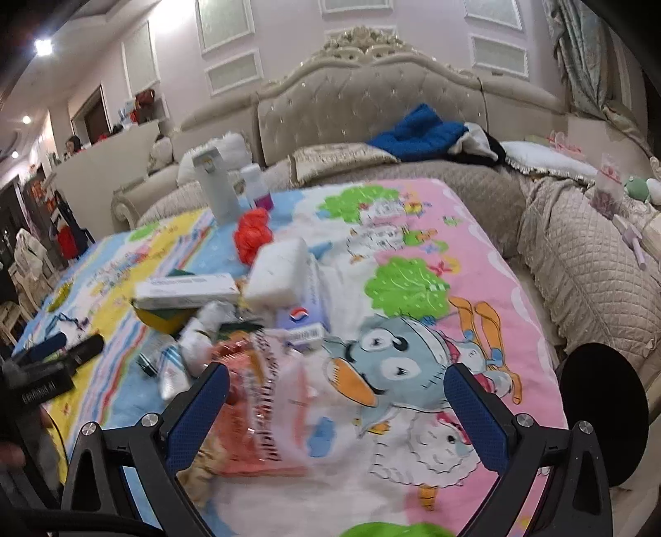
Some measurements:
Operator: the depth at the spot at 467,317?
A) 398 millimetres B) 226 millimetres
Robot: B)
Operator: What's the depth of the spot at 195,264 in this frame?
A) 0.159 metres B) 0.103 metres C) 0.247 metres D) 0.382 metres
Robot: D)
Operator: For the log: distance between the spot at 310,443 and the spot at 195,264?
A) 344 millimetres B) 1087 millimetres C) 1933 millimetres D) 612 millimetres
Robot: A)
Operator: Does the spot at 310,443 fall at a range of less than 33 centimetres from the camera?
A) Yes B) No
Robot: A)
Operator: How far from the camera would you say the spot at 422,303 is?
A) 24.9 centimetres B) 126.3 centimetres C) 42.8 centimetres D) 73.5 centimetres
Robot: A)
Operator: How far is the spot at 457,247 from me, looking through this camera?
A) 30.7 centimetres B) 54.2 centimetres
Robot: A)
